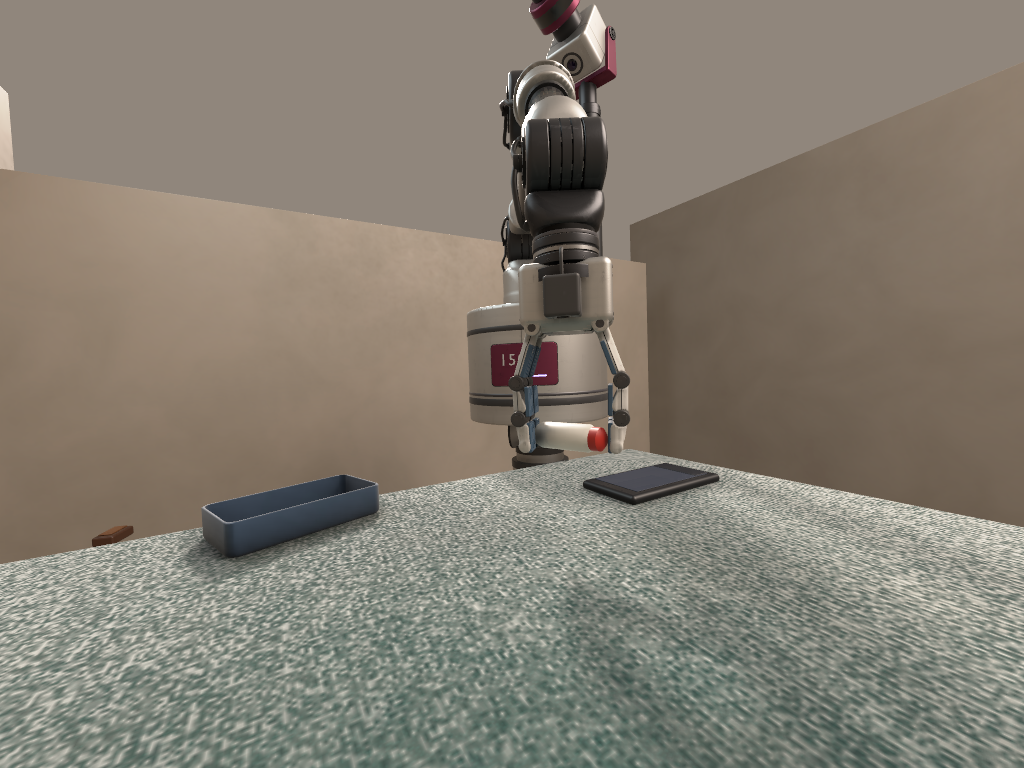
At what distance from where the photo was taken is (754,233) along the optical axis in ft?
7.380

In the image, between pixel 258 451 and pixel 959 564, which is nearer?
pixel 959 564

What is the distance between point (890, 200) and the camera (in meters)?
1.761

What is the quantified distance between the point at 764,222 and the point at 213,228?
99.52 inches

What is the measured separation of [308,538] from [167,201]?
150.8 cm

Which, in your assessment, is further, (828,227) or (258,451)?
(828,227)

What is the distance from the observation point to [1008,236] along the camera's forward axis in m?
1.490

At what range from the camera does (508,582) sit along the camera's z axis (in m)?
0.324

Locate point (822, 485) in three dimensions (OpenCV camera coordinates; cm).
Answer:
(153.4, 50.2, 203.1)

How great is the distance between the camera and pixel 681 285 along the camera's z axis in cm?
265.5

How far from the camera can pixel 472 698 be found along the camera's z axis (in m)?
0.211

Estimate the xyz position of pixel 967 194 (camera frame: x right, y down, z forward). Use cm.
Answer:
(174.0, -72.4, 157.0)

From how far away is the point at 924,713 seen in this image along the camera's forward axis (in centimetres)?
19.3

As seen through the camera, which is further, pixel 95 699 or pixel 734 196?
pixel 734 196

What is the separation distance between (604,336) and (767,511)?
28.5 cm

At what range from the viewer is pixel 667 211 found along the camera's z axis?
271.8 centimetres

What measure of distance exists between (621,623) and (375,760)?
15.8 centimetres

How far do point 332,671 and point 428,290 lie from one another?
169.9cm

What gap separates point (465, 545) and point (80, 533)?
5.140ft

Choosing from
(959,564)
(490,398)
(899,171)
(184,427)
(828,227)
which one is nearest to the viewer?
(959,564)

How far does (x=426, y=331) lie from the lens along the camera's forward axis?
1808mm

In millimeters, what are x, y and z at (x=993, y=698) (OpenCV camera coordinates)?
(234, 153, 200)

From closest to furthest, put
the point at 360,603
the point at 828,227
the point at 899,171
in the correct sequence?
the point at 360,603 → the point at 899,171 → the point at 828,227
